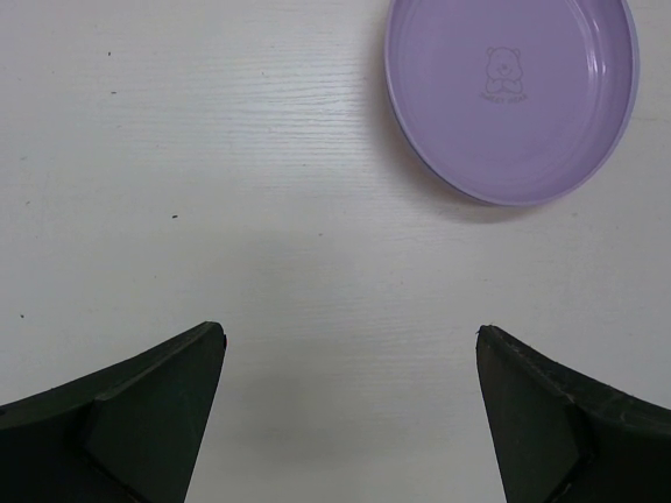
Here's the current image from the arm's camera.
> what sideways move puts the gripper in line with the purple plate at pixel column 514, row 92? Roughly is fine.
5 inches to the right
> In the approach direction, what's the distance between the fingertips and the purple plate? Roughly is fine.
approximately 10 inches
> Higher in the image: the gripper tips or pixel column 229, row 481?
the gripper tips
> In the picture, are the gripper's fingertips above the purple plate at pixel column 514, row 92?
no
